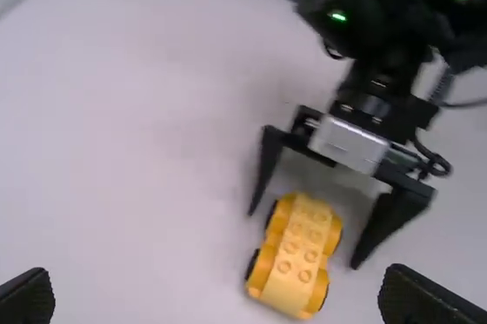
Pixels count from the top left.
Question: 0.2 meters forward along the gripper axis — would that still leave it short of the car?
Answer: no

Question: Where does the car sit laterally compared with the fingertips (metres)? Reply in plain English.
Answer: 0.057 meters right to line up with the car.

